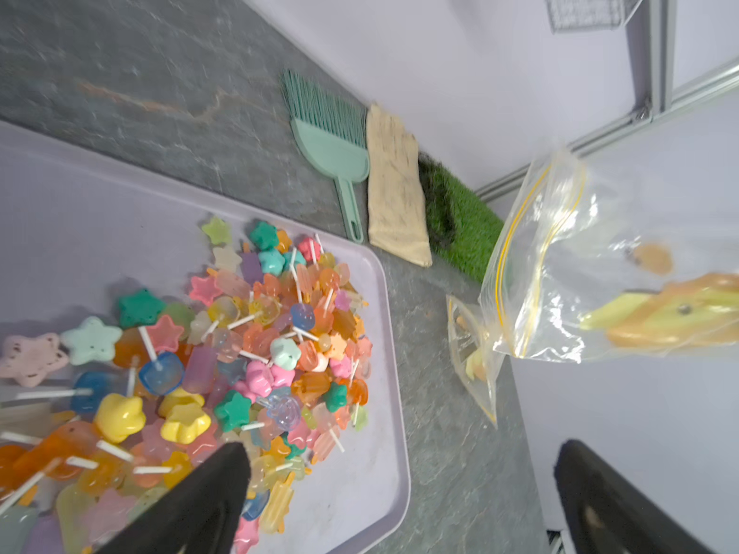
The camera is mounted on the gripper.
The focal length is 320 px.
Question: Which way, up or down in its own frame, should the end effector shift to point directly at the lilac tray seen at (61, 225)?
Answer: The gripper should go up.

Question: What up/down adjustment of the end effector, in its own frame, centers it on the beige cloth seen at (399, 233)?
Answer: Move 6.1 centimeters down.

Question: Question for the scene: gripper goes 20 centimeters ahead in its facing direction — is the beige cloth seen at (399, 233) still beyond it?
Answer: Yes.

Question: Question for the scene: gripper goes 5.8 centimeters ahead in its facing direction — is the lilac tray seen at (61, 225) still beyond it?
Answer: Yes.

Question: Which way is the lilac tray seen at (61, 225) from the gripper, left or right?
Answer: Left, no doubt.

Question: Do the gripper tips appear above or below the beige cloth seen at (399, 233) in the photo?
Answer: The gripper tips appear below the beige cloth seen at (399, 233) in the photo.

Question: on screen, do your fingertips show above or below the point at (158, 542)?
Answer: In the photo, the fingertips are above the point at (158, 542).

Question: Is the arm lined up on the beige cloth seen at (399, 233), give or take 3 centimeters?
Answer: No.

